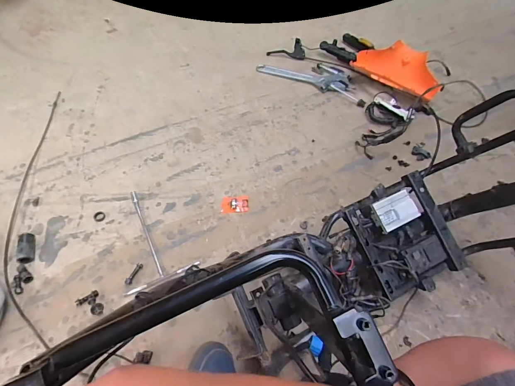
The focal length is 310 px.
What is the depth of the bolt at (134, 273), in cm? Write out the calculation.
Edge pixels: (141, 263), (126, 285)
Actual span ~ 6.5 cm
Span in the image = sqrt((141 - 126)**2 + (285 - 263)**2) = 27 px
Distance = focal length * actual span / span in the image = 310 * 6.5 / 27 = 74.6 cm
